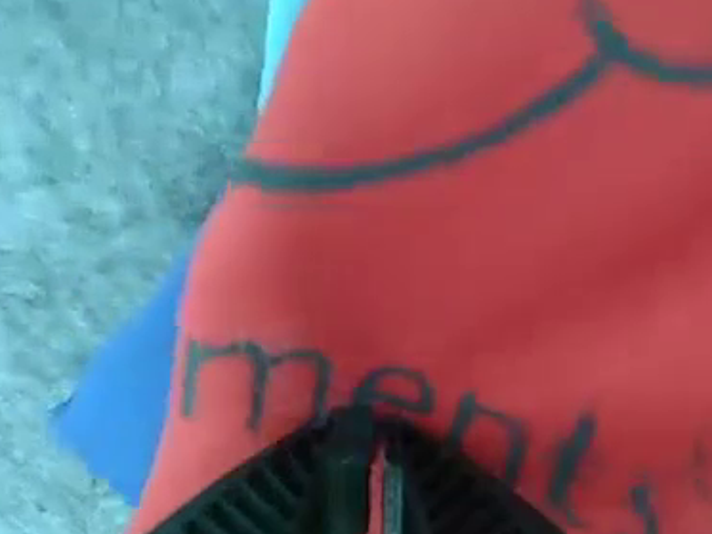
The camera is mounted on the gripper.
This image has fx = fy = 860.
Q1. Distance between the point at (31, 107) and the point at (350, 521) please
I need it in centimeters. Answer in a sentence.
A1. I'd say 11.0 centimeters.

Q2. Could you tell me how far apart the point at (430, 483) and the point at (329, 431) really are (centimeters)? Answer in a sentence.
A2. They're about 2.0 centimeters apart.

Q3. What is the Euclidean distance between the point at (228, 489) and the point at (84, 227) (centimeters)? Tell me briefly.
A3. roughly 9.5 centimeters

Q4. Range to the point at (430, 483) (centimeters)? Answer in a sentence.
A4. The camera is 11.4 centimeters from the point at (430, 483).

